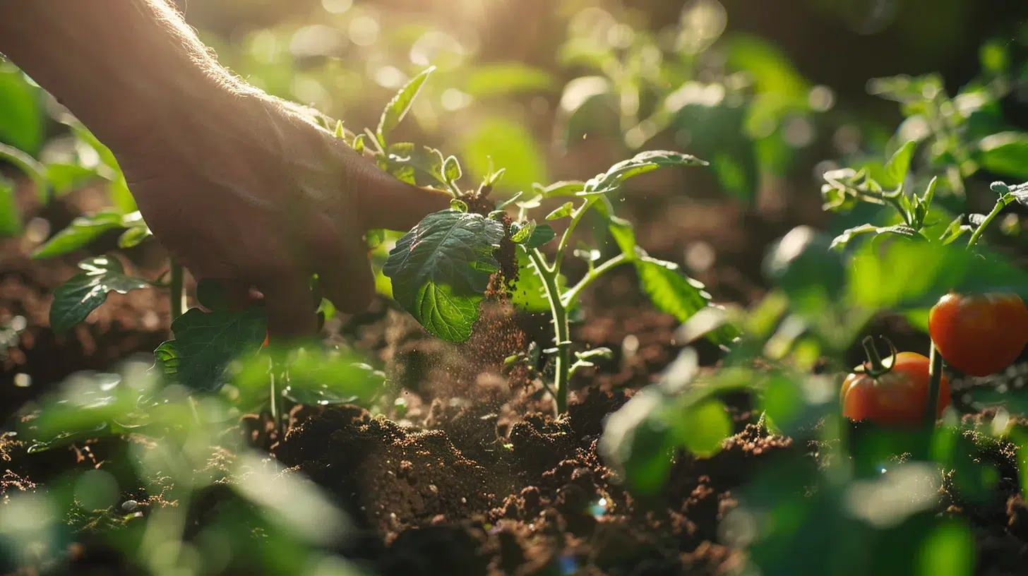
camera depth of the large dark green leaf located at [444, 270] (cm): 50
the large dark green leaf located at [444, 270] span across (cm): 6
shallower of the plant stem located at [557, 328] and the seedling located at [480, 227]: seedling
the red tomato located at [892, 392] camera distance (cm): 56
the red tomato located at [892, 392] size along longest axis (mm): 57
